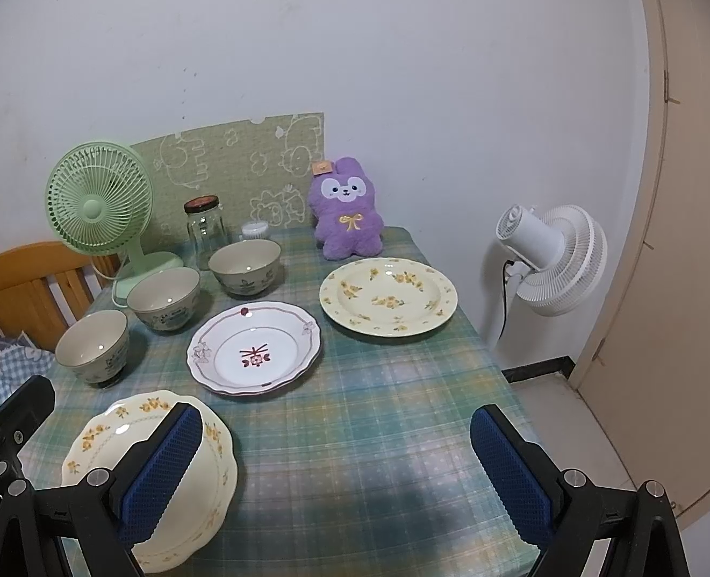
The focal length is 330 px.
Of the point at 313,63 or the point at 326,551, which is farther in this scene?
the point at 313,63

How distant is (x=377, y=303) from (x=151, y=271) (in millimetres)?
467

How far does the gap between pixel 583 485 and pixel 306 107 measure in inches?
28.19

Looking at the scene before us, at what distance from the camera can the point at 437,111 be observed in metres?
0.65

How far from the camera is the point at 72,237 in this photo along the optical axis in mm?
423

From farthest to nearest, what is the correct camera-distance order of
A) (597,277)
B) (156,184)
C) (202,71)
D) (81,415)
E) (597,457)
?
(597,457)
(156,184)
(597,277)
(202,71)
(81,415)

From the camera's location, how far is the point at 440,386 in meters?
0.38

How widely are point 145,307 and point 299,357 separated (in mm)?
273

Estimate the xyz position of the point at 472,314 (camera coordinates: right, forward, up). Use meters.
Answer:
(0.371, 0.999, -0.077)

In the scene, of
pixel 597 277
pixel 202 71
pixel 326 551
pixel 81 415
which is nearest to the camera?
pixel 326 551

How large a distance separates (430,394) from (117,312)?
0.45 meters

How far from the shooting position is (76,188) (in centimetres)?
38.4

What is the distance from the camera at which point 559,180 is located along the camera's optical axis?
777 millimetres

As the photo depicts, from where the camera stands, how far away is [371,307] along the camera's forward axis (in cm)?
51.6

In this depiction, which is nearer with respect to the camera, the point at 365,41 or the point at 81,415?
the point at 81,415

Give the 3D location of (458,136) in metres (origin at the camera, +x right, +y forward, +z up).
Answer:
(0.243, 0.688, 0.353)

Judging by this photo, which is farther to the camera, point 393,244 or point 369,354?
point 393,244

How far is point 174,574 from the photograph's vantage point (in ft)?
0.57

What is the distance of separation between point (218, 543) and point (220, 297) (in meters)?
0.42

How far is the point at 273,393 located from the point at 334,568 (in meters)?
0.22

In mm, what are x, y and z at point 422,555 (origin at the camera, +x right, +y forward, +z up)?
(60, 204, -217)

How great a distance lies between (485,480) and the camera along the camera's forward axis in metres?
0.26

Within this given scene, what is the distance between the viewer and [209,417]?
30.8 cm
